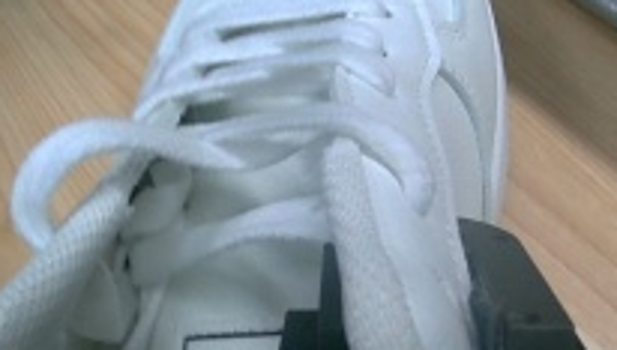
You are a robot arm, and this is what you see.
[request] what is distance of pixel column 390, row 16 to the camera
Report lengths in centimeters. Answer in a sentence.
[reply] From where the picture was taken, pixel column 390, row 16 is about 15.0cm away.
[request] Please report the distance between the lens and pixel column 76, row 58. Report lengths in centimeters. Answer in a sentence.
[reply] The camera is separated from pixel column 76, row 58 by 25.4cm.
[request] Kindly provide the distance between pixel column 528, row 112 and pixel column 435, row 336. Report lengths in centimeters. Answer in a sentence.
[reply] The direct distance between pixel column 528, row 112 and pixel column 435, row 336 works out to 15.3cm.
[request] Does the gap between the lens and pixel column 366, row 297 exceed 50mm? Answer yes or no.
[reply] yes
